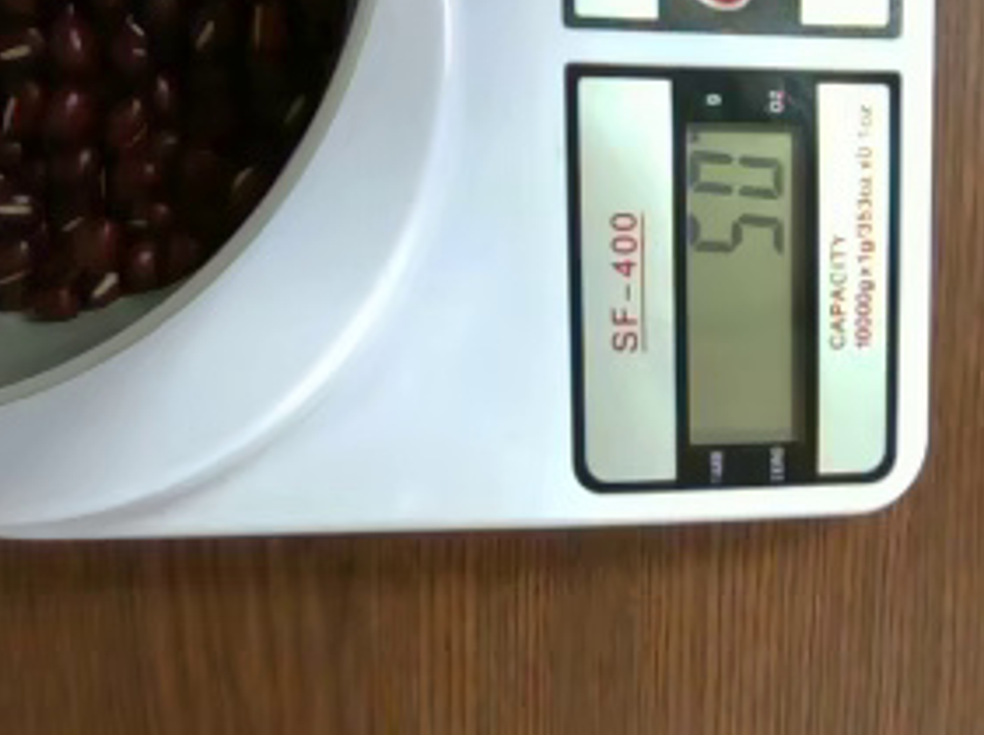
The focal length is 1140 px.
Input: If the picture stays fixed, which way must the frame move to put the display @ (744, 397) in the centre, left or right? Answer in JSON.
Output: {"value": "right"}
Input: For a grab at the centre of this view, which way should the robot correct to get the display, left or right? Answer in JSON.
Output: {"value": "right"}
